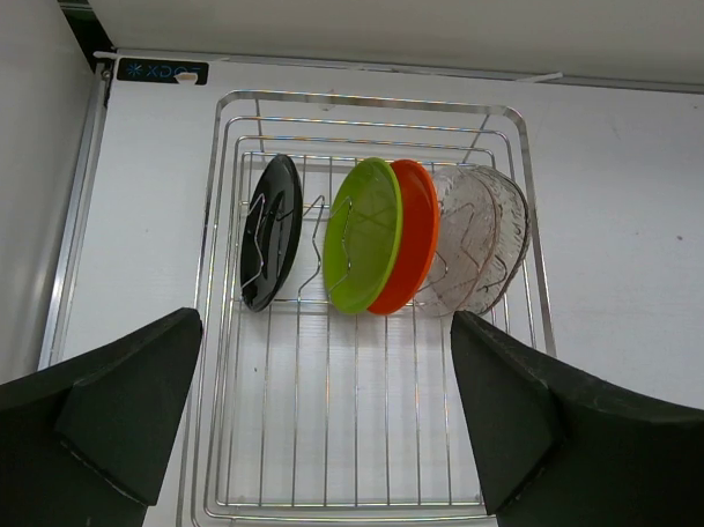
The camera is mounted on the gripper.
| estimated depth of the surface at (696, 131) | 62.0cm |
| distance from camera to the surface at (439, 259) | 48.4cm |
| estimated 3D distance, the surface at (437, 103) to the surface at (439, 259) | 15.8cm |
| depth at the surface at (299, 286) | 49.6cm |
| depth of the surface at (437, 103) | 45.7cm |
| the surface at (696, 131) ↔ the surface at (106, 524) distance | 77.3cm |
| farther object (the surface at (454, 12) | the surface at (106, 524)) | the surface at (454, 12) |
